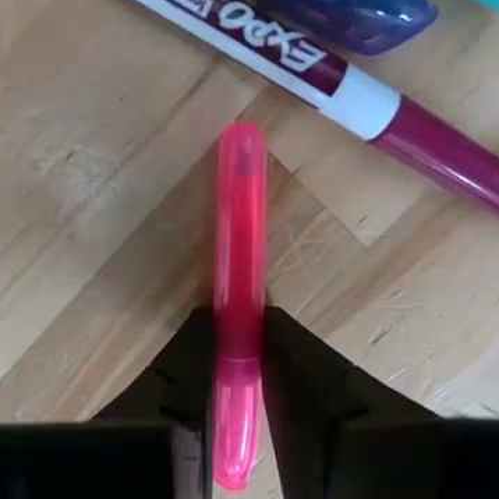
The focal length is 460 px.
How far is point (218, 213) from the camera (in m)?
0.101
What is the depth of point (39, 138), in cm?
9.7
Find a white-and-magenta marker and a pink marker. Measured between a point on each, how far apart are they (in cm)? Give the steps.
White-and-magenta marker: at (349, 95), depth ≈ 8.9 cm
Pink marker: at (240, 250), depth ≈ 10.0 cm
Difference in the image plane ≈ 3.7 cm
Depth difference = 10.0 - 8.9 = 1.1 cm
Total distance = √(difference in the image plane² + depth difference²) = √(3.7² + 1.1²) = 3.9 cm
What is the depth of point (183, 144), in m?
0.099
